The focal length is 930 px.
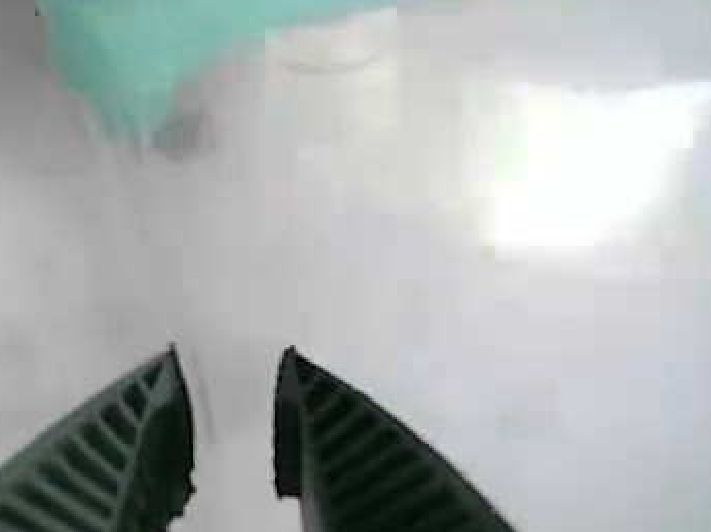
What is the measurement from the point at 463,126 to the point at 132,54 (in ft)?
0.176

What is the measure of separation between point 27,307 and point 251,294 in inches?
1.57

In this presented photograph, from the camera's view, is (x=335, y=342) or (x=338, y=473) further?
(x=335, y=342)

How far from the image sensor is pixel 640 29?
14.6 centimetres

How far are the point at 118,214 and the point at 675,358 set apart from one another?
0.105m

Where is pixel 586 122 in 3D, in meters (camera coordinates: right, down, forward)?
(0.037, -0.023, 0.152)

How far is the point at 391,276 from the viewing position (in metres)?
0.164

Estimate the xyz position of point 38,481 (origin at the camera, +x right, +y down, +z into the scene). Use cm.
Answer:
(-3.5, 2.4, 10.2)

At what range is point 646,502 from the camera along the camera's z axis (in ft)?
0.647

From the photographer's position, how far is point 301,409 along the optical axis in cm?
12.4

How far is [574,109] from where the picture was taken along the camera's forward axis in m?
0.151

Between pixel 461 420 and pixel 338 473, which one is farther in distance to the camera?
pixel 461 420

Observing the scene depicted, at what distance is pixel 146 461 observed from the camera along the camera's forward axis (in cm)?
11.1

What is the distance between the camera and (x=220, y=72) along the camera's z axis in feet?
0.480

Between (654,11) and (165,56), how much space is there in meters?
0.075

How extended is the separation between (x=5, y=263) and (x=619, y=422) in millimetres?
118

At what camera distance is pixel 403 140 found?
5.96 inches

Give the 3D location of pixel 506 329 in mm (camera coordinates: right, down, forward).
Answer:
(27, 11, 172)

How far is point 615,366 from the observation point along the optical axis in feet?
0.585

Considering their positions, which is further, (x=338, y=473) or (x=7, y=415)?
(x=7, y=415)

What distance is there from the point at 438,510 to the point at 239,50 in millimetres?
78
